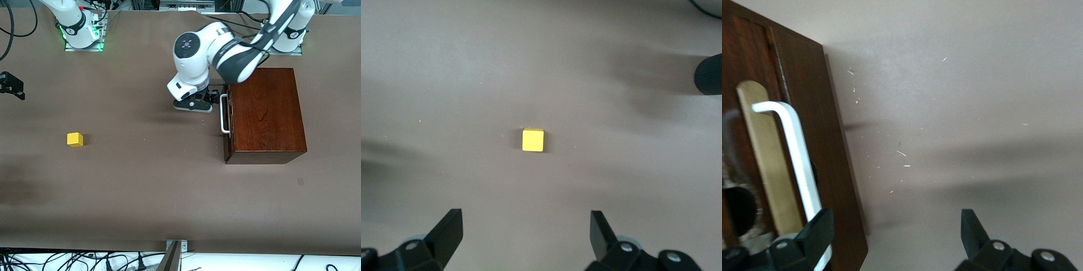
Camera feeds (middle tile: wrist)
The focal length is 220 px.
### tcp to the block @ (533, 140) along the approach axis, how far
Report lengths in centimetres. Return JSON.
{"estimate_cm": 36.6}

